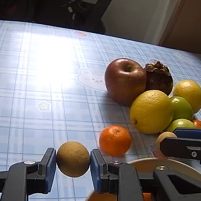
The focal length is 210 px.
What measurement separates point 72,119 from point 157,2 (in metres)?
1.149

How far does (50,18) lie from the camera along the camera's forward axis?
1.048 metres

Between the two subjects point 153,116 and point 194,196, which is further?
point 153,116

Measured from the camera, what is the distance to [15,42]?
357mm

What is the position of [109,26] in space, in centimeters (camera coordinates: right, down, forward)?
(6.8, -47.1, 130.4)

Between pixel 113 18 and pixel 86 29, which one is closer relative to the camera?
pixel 86 29

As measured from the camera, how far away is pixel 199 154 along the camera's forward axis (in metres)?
0.161

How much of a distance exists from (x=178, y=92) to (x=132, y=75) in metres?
0.098

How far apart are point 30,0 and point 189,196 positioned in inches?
45.46

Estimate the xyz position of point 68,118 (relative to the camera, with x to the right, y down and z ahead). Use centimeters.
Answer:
(-4.0, 2.3, 26.4)

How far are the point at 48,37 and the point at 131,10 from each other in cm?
96.8

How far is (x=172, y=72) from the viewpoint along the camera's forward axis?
0.452m

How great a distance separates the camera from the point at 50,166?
0.114 m

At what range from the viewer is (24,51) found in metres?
0.346

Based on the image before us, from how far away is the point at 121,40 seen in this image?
1.649 feet

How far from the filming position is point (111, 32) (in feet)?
4.357

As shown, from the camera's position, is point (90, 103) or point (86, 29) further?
point (86, 29)

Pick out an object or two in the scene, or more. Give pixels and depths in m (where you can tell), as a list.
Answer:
- small brown round fruit (73, 159): 0.137 m
- bowl (182, 167)
